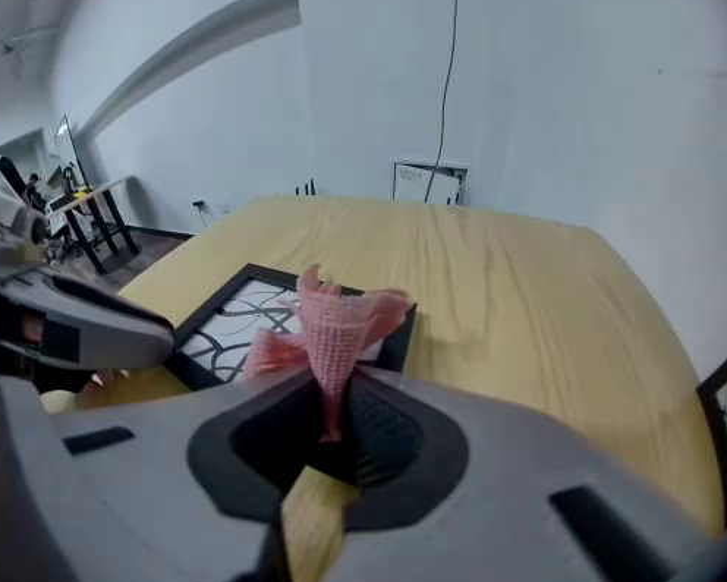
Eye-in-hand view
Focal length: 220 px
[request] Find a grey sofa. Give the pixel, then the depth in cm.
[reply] not found
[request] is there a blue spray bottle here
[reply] nope
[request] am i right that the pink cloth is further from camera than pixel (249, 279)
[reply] nope
